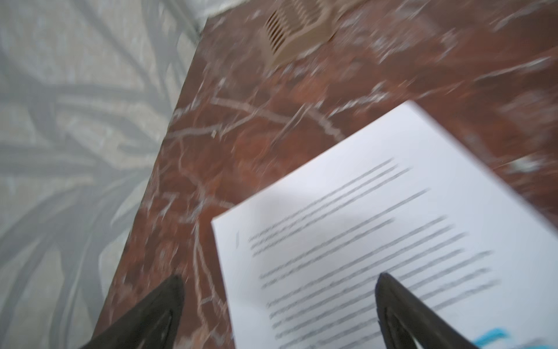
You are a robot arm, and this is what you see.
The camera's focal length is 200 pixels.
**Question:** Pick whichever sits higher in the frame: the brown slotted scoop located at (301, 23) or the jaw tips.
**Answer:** The brown slotted scoop located at (301, 23) is higher in the frame.

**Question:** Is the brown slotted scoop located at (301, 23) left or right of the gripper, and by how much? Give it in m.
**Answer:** Best guess: 0.028 m to the right.

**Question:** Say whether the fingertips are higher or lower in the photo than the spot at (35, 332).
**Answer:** The fingertips are higher in the photo.

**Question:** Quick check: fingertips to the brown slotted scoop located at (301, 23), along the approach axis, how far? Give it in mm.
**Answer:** About 229 mm along the axis.

